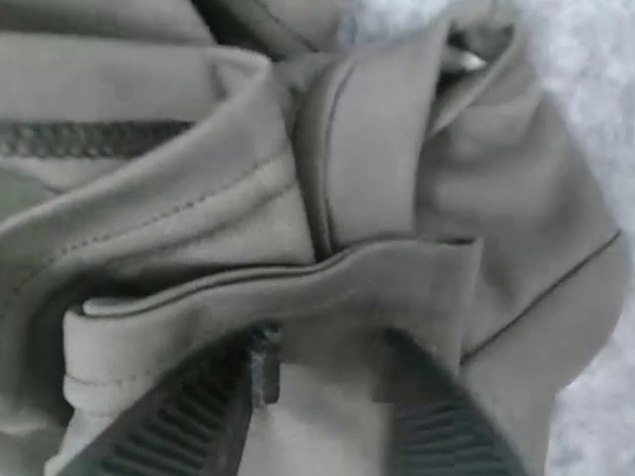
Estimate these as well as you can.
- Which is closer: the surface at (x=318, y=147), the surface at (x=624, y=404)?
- the surface at (x=318, y=147)
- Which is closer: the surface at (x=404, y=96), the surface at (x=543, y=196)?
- the surface at (x=404, y=96)
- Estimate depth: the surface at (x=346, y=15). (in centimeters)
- roughly 13.1 cm
